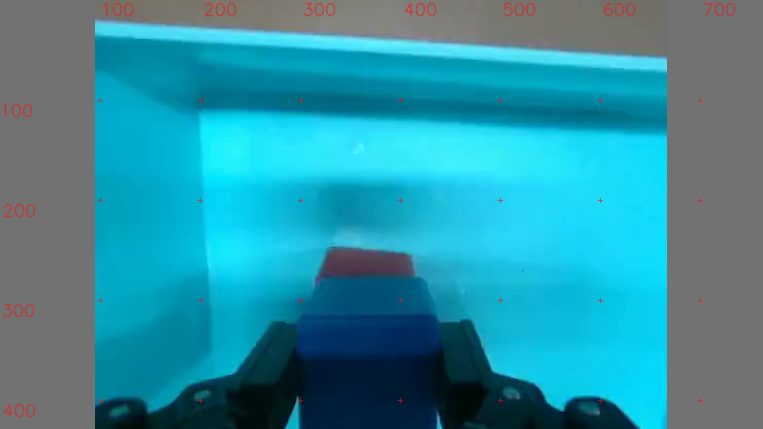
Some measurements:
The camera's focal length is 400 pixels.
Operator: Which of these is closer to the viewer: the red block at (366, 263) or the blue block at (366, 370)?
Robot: the blue block
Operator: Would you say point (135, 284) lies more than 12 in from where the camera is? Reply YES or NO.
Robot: NO
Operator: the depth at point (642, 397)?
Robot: roughly 10.1 in
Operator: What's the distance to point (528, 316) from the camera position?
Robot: roughly 9.6 in
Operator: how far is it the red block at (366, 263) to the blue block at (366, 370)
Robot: roughly 3.4 in
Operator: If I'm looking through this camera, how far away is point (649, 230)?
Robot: roughly 9.1 in
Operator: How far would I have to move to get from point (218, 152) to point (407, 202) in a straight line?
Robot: roughly 4.3 in
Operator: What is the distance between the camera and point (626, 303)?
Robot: roughly 9.5 in
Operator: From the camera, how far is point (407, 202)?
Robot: roughly 9.0 in
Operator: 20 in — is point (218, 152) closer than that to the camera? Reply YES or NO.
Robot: YES
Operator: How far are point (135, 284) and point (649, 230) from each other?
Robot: roughly 10.8 in
